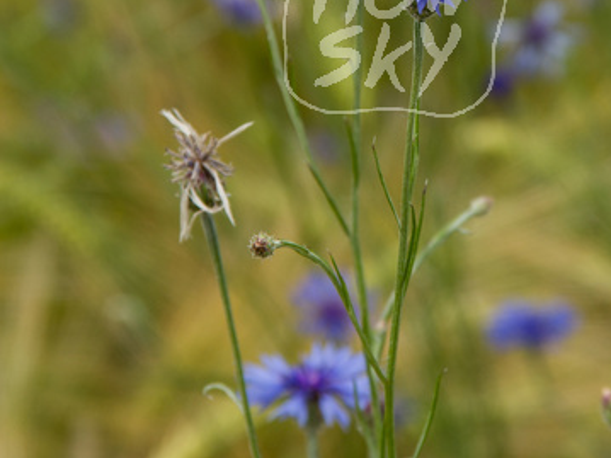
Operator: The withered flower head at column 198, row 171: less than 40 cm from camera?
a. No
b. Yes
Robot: a
